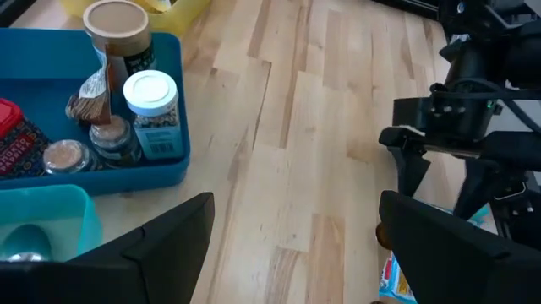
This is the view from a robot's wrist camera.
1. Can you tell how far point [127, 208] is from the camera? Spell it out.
Twenty-nine centimetres.
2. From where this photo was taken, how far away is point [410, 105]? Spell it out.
Thirty centimetres.
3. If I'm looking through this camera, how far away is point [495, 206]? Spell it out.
Forty centimetres.
